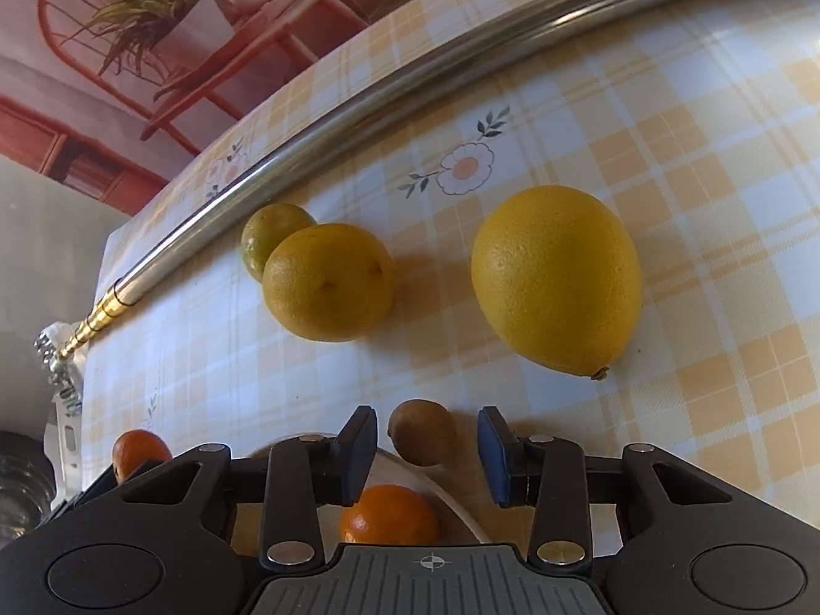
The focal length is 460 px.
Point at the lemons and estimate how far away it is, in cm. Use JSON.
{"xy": [556, 278], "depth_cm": 12.4}
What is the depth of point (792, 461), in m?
0.110
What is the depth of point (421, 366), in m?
0.199
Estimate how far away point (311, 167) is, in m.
0.265
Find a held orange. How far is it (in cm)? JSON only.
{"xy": [137, 450], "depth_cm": 18.0}
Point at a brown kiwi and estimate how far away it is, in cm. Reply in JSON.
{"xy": [423, 432], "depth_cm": 16.8}
